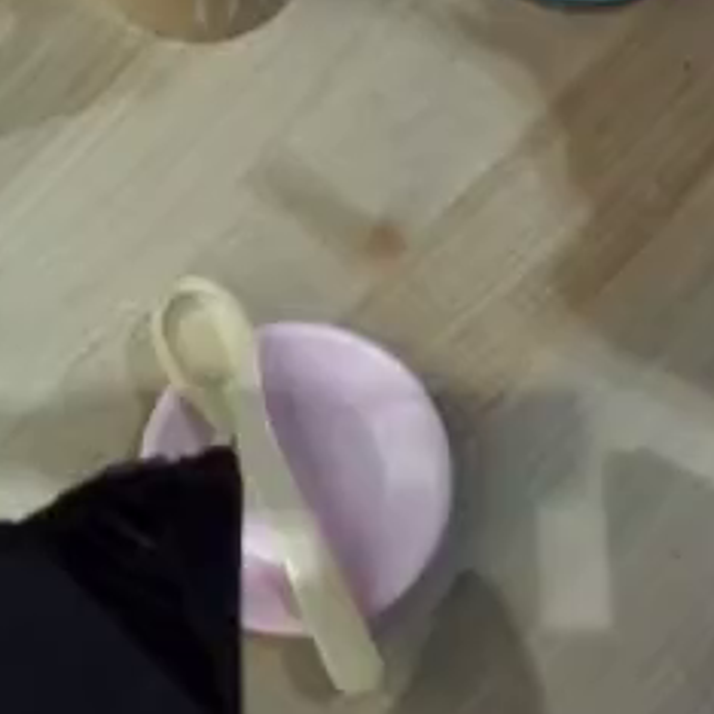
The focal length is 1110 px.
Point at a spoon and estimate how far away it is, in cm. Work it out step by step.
Location: (202, 328)
Endpoints: (174, 284), (381, 668)
Span in the image = √((381 − 174)² + (668 − 284)²) = 436 px
Physical span ≈ 10.8 cm
Depth = focal length × physical span / span in the image = 1110 × 10.8 / 436 = 27.5 cm
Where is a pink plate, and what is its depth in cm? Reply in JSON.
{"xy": [358, 425], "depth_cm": 29.0}
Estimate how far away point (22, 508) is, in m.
0.289
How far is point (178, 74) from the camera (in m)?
0.309
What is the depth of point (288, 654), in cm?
28.6
